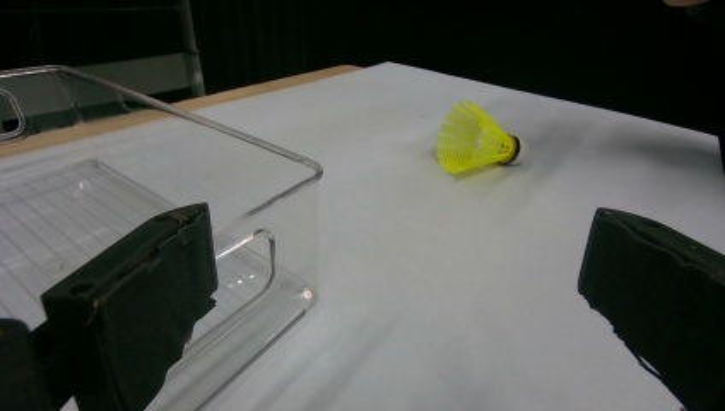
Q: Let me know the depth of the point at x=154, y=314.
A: I'd say 6.7 centimetres.
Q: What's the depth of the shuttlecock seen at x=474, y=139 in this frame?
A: It's about 32.4 centimetres away.
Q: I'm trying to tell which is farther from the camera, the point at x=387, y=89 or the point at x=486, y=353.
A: Probably the point at x=387, y=89.
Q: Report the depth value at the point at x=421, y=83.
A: 59.1 centimetres or so.
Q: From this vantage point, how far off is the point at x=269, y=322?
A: It's about 16.5 centimetres away.
